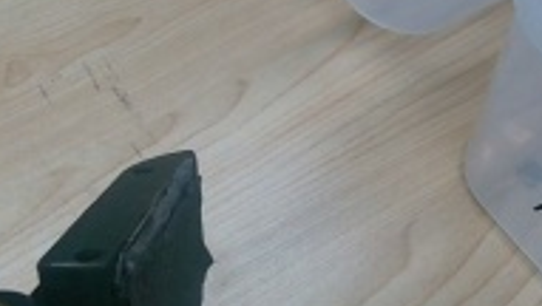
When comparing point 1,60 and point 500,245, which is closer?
point 500,245

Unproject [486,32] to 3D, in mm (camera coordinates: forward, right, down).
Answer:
(286, 102, -57)

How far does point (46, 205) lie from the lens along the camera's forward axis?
248mm

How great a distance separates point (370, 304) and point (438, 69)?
116mm

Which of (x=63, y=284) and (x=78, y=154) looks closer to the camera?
(x=63, y=284)

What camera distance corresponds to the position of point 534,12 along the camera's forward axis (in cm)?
16.1

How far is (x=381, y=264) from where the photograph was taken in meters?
0.23

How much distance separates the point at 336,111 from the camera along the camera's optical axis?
26.5 cm

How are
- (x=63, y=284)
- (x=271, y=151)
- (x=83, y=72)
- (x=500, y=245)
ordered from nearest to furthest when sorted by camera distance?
(x=63, y=284) < (x=500, y=245) < (x=271, y=151) < (x=83, y=72)

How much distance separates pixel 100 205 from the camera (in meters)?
0.09

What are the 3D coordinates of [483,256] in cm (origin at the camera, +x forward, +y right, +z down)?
(22.5, 8.1, 3.9)

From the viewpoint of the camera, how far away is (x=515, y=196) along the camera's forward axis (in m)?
0.21

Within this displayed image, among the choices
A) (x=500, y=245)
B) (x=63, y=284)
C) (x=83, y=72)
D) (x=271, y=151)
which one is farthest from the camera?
(x=83, y=72)

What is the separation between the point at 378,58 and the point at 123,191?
0.20m

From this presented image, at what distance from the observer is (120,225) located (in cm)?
8.4

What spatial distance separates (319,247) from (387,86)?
83mm

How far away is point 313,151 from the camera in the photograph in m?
0.26

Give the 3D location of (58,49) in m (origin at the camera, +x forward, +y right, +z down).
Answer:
(0.292, -0.093, -0.045)

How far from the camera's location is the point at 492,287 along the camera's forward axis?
217 mm

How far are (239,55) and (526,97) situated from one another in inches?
5.43

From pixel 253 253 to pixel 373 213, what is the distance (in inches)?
1.91

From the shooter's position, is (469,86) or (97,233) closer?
(97,233)

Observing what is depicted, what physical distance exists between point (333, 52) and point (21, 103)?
0.445ft
